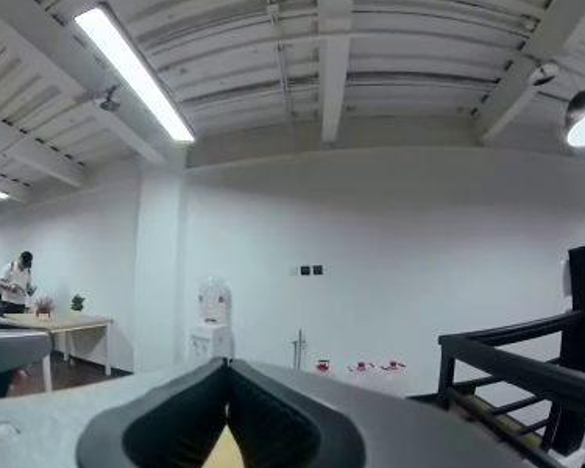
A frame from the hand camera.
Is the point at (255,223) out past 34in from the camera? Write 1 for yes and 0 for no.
1
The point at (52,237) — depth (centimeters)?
231.1cm
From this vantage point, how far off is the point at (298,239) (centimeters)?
213.8cm
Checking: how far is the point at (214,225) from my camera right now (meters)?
2.200m
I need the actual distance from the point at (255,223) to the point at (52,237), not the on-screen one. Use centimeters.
315.5cm
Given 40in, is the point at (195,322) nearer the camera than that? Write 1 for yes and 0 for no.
0
